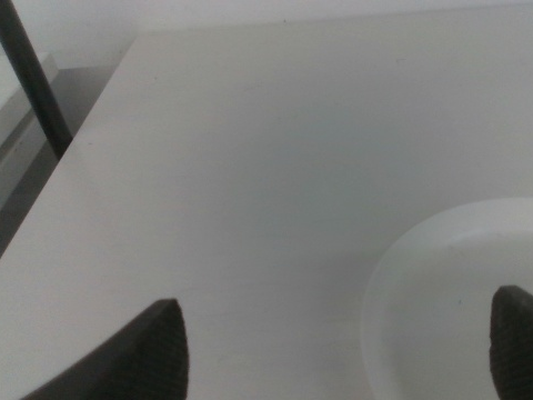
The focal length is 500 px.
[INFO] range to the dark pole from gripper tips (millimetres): 372
